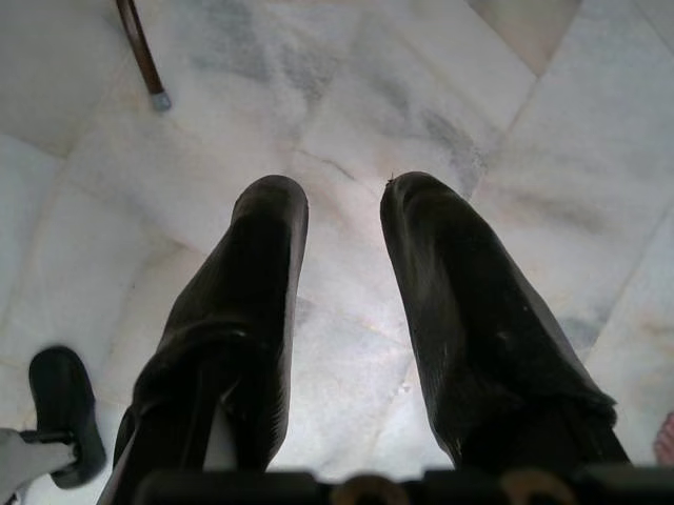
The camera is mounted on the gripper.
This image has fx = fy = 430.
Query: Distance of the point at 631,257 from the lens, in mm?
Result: 759 mm
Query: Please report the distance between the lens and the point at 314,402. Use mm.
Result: 679 mm
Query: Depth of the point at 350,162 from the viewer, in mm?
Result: 681 mm
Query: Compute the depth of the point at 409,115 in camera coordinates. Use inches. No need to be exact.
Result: 27 in
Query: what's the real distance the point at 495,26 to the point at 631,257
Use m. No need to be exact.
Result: 0.47 m
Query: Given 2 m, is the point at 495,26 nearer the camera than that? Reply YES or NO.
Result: YES
